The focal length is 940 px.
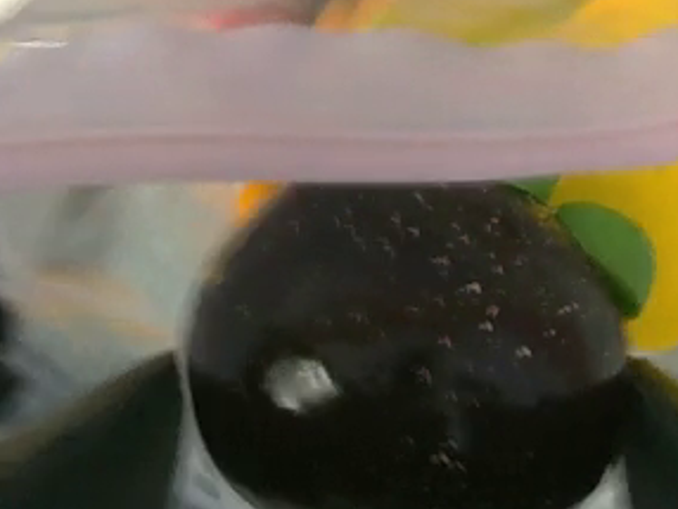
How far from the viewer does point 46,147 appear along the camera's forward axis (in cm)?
8.7

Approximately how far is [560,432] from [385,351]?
1.03 inches

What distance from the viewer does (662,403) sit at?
120 mm

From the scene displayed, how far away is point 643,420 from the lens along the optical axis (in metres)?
0.12

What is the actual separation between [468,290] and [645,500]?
41 mm

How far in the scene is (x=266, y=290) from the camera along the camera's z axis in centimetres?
12.5

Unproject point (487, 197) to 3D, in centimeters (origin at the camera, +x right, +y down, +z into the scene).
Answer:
(2.1, -0.8, 12.9)

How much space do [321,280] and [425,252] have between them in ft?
0.05

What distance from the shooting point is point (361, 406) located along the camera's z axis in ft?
0.39

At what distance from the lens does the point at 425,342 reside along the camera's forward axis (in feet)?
0.38

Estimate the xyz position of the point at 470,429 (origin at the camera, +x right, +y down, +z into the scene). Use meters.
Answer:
(0.017, 0.022, 0.117)

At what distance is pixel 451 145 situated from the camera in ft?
0.33

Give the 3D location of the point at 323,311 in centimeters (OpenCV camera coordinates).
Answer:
(-0.2, 0.7, 12.0)

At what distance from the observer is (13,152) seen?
0.283 feet

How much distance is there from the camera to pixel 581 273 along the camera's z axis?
5.11 inches
